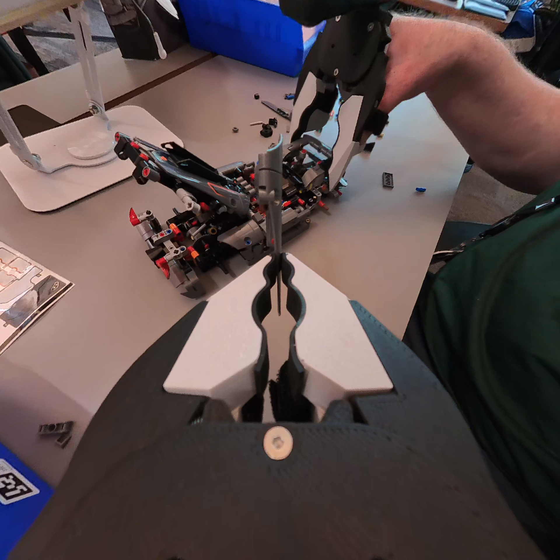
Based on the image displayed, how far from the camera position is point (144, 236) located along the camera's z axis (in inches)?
9.83

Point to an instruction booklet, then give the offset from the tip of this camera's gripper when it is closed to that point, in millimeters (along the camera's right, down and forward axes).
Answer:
[24,288], offset (-272, 24, 98)

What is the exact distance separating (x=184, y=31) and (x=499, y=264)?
769 millimetres

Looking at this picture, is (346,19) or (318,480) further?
(346,19)

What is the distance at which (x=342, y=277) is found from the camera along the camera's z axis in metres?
0.288

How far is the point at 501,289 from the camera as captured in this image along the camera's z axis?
0.795 ft

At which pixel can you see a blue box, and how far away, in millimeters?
(242, 33), 486 millimeters

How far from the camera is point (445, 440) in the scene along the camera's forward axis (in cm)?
5.3

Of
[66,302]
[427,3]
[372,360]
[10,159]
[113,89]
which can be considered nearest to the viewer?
[372,360]

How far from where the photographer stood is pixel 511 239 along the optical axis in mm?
261

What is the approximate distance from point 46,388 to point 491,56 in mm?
542

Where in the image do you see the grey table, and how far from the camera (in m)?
[363,257], 0.305 m

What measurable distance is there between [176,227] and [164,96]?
1.228 feet

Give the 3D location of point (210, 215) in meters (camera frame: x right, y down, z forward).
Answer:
(-0.070, -0.065, 0.235)

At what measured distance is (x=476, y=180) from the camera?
1576 mm

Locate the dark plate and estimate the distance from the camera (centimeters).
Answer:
(388, 179), 37.7 centimeters

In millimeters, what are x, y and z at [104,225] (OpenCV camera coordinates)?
(-222, -70, 297)

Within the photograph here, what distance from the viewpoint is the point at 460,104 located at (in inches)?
11.03

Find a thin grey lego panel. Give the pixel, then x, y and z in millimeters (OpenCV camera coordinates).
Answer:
[268,178], at (-6, -51, 118)

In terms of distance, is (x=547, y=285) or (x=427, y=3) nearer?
(x=547, y=285)

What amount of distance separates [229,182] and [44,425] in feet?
0.866

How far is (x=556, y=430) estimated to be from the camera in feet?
0.636
